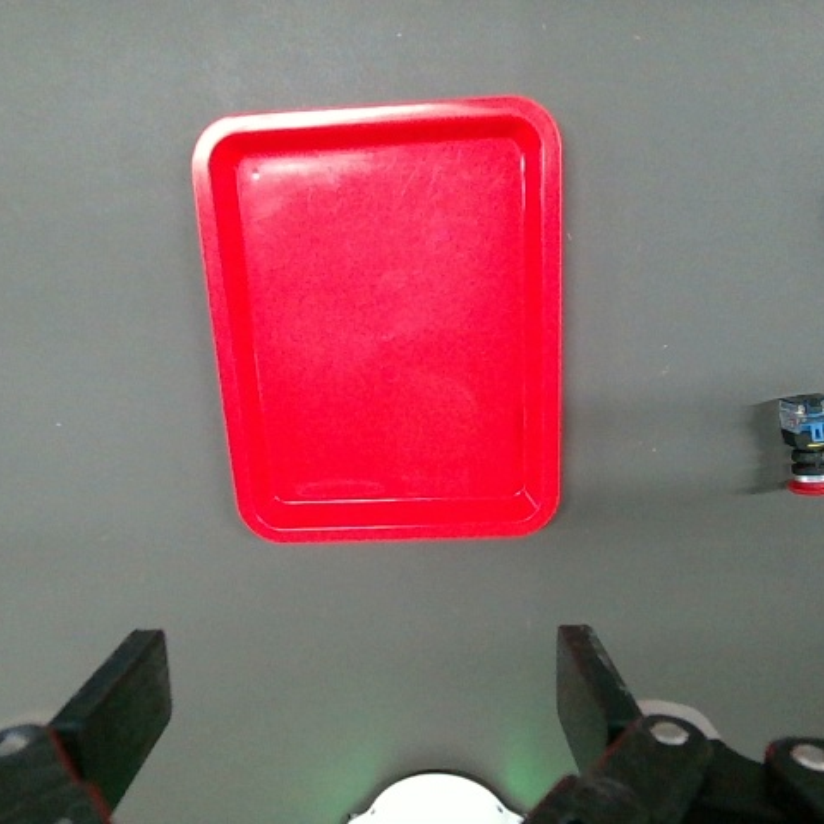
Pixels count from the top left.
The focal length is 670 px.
Question: distance camera the red tray
Give it in cm. Number only.
Answer: 52.8

Question: narrower than 20 cm, the red tray?
Answer: no

